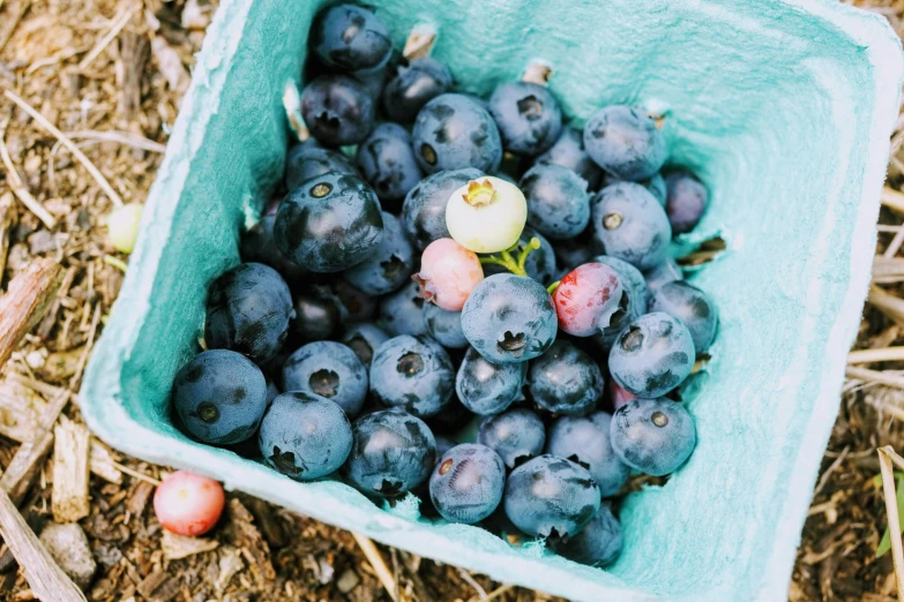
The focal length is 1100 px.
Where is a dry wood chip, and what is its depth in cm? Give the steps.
Position in the image: (71, 472)
Opposite edges: (69, 521), (71, 421)
Size in the image = sqrt((71 - 69)^2 + (521 - 421)^2) = 100 px
True size ≈ 1.8 cm
Depth = focal length * true size / size in the image = 1100 * 1.8 / 100 = 19.8 cm
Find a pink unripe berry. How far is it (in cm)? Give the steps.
Position in the image: (448, 273)
Opposite edges: (448, 239), (448, 310)
Size in the image = 310 - 239 = 71 px
True size ≈ 1.1 cm
Depth = focal length * true size / size in the image = 1100 * 1.1 / 71 = 17.0 cm
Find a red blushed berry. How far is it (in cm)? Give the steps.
Position in the image: (588, 299)
Opposite edges: (567, 332), (607, 265)
Size in the image = sqrt((607 - 567)^2 + (332 - 265)^2) = 78 px
True size ≈ 1.2 cm
Depth = focal length * true size / size in the image = 1100 * 1.2 / 78 = 16.9 cm
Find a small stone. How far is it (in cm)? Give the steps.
Position in the image: (71, 551)
Opposite edges: (51, 524), (90, 581)
Size in the image = sqrt((90 - 51)^2 + (581 - 524)^2) = 69 px
True size ≈ 1.2 cm
Depth = focal length * true size / size in the image = 1100 * 1.2 / 69 = 19.1 cm
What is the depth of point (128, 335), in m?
0.145
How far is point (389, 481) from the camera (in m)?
0.166
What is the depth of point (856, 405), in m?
0.219
